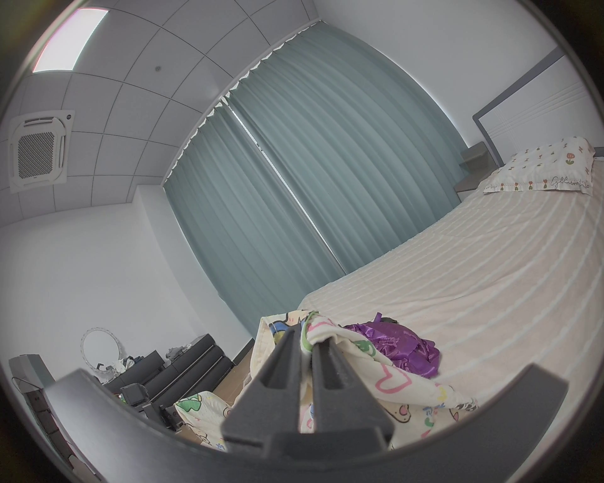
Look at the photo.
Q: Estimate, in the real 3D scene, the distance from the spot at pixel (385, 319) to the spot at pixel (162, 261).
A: It's about 2.45m.
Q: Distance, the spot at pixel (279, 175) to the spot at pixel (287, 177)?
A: roughly 0.08m
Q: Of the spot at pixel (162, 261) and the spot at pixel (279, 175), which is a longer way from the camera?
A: The spot at pixel (162, 261), by depth.
